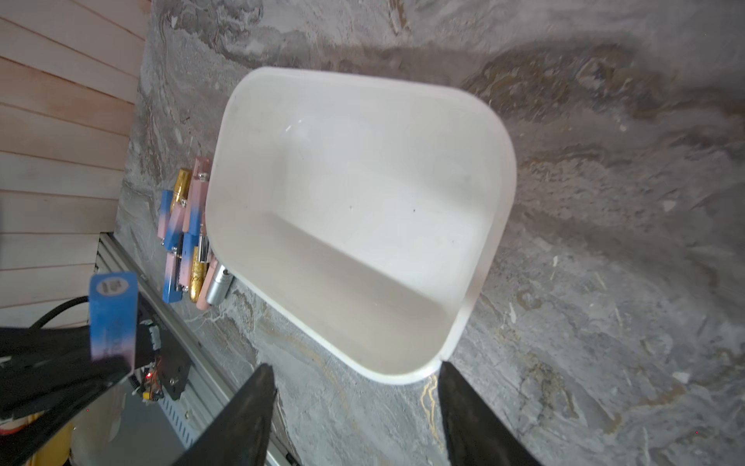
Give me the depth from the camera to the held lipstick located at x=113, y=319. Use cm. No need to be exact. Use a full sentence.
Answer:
The held lipstick located at x=113, y=319 lies at roughly 14 cm from the camera.
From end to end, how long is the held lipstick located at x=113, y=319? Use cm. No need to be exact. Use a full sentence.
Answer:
The longest visible dimension of the held lipstick located at x=113, y=319 is 5 cm.
